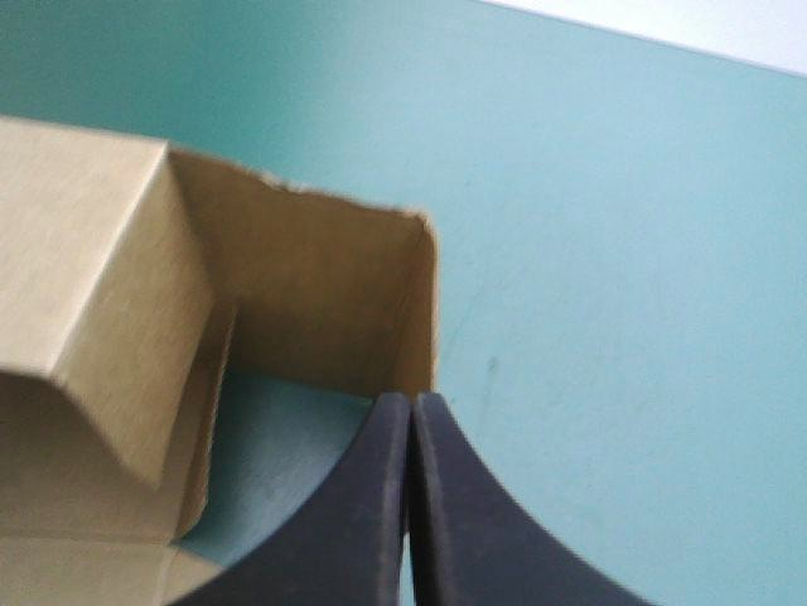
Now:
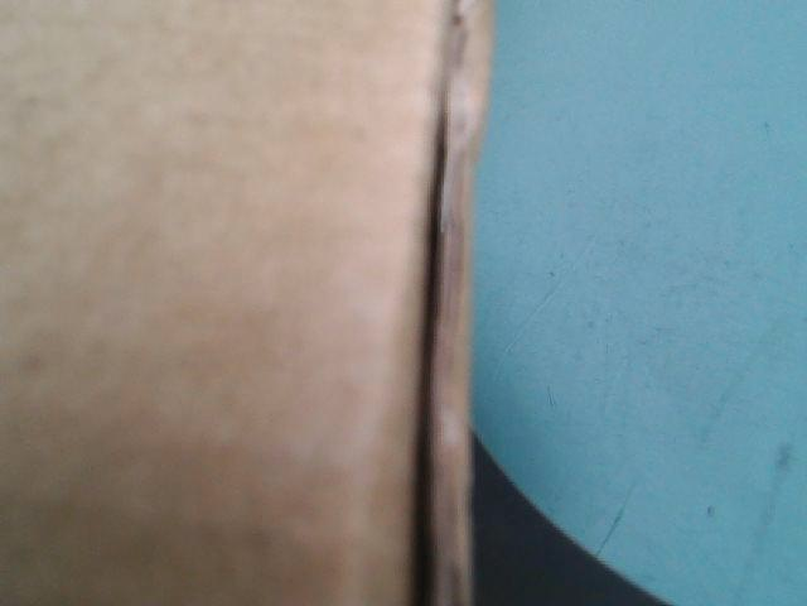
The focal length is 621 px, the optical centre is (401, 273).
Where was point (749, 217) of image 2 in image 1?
[461, 232]
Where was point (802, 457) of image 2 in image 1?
[504, 364]
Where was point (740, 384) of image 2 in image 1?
[464, 324]
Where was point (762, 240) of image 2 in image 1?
[469, 244]
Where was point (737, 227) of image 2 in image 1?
[455, 237]
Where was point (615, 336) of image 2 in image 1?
hidden
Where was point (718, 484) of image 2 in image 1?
[456, 383]
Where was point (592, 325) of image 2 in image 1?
hidden
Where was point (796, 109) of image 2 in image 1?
[481, 176]
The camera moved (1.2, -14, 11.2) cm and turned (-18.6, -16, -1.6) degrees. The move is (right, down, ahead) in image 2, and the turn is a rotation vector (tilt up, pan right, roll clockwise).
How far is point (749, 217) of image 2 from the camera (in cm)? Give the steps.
Match in image 1: (461, 232)
Lens distortion: small
Without the rotation = (461, 232) rotated by (18.6, 16, 1.6) degrees = (665, 9)
Disparity in y = 9 - 217 = -208 px
Pixels from centre = 9 - 273 = -264 px
Depth = (focal length * move down - pixels from centre * move ahead) / disparity = (621 * (-14) - (-264) * 11.2) / (-208) = (-8694 - (-2956.8)) / (-208) = -5737.2 / (-208) = 27.6 cm
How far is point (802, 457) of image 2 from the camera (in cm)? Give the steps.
Match in image 1: (504, 364)
Lens distortion: small
Without the rotation = (504, 364) rotated by (18.6, 16, 1.6) degrees = (699, 164)
Disparity in y = 164 - 457 = -293 px
Pixels from centre = 164 - 273 = -109 px
Depth = (focal length * move down - pixels from centre * move ahead) / disparity = (621 * (-14) - (-109) * 11.2) / (-293) = (-8694 - (-1220.8)) / (-293) = -7473.2 / (-293) = 25.5 cm
